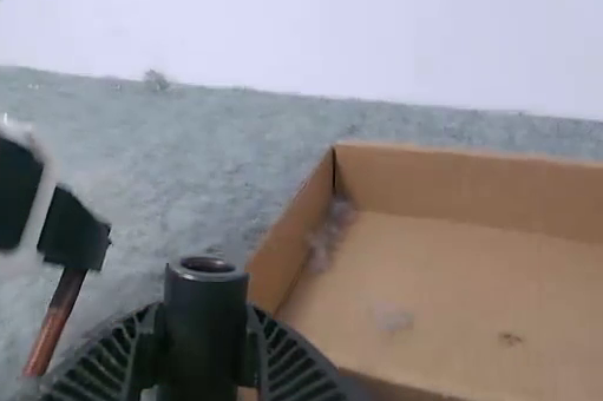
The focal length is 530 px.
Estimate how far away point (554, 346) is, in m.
0.217
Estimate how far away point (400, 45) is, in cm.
41.4
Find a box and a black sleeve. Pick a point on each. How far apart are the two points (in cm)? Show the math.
Box: pixel (461, 265), depth ~ 26.5 cm
Black sleeve: pixel (200, 363), depth ~ 11.4 cm
Gap across the image ~ 12.0 cm
Depth gap = 26.5 - 11.4 = 15.1 cm
Total distance = sqrt(gap across the image**2 + depth gap**2) = sqrt(12.0**2 + 15.1**2) = 19.3 cm
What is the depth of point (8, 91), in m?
0.570
